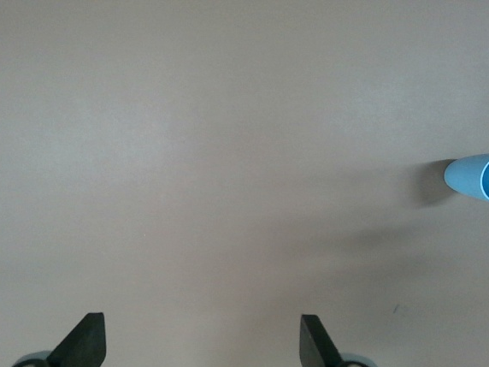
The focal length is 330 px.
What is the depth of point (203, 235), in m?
0.61
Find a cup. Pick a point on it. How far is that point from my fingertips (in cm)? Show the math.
Where the fingertips would meet: at (202, 334), depth ≈ 16.4 cm
Cup: at (472, 177), depth ≈ 50.1 cm
Forward = object depth − fingertip depth = 50.1 − 16.4 = 33.7 cm
Right of the fingertips ≈ 39.1 cm
Down from the fingertips ≈ -11.0 cm
Straight-line distance = √(forward² + right² + down²) = √(33.7² + 39.1² + (-11.0)²) = 52.8 cm
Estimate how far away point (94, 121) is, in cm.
57.9
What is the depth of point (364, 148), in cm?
58.2
